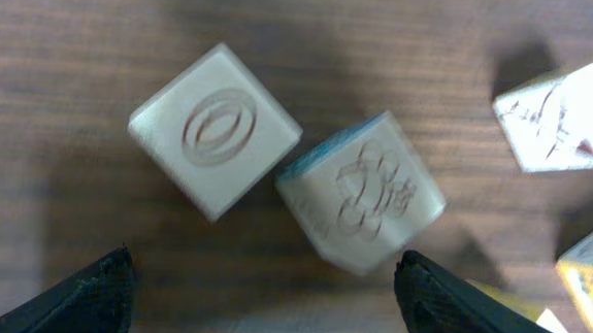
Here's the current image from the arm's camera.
Across and up/down, how far is the block at (213, 128) from where the TCP is pointing?
Answer: 0.011 m left, then 0.042 m up
What's the distance to the block at (213, 128) from the camera position?
Answer: 0.079 m
